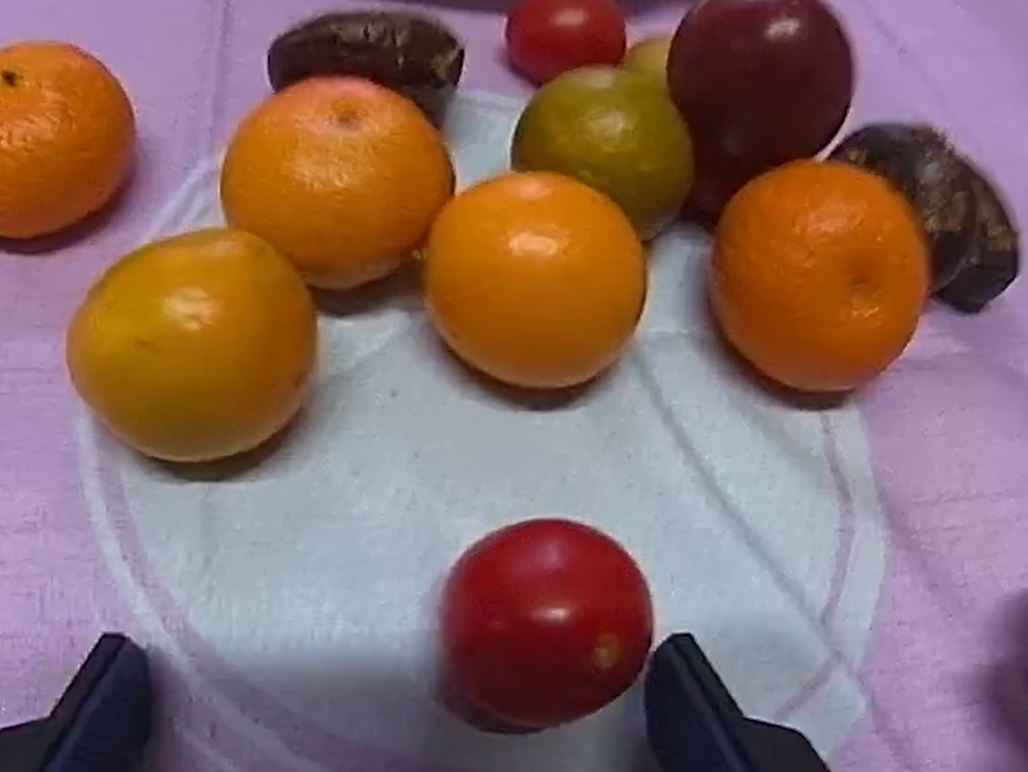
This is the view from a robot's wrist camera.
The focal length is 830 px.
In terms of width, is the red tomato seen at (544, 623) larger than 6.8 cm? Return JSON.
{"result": false}
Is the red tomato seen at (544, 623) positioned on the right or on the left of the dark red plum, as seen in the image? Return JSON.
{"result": "left"}
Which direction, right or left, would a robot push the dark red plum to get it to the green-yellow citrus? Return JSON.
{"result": "left"}
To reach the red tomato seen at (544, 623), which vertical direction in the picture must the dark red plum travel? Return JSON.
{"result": "down"}
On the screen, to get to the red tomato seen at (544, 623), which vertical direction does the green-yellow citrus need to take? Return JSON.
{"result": "down"}
